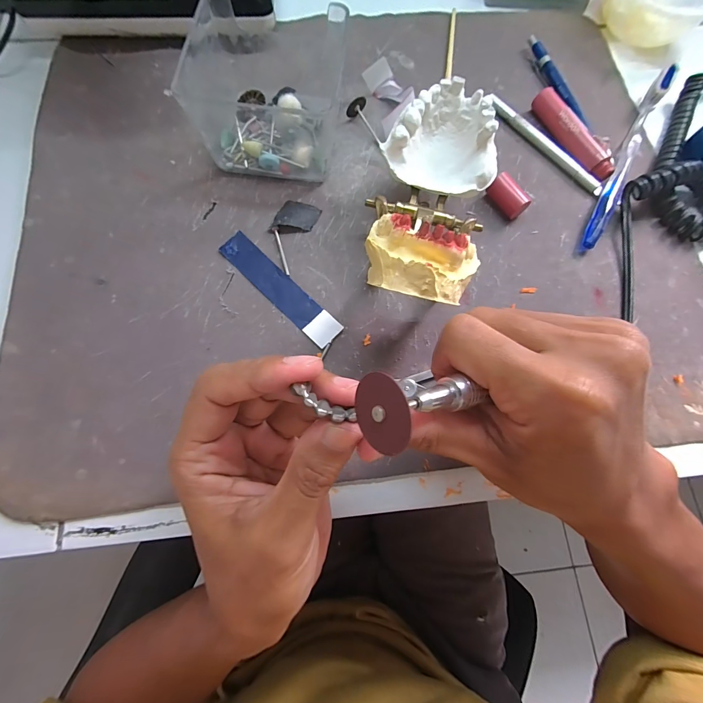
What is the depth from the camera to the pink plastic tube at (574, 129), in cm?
26.6
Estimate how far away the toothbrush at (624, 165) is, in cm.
26.1
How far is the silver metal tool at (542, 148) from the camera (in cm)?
26.9
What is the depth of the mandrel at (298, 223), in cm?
24.0
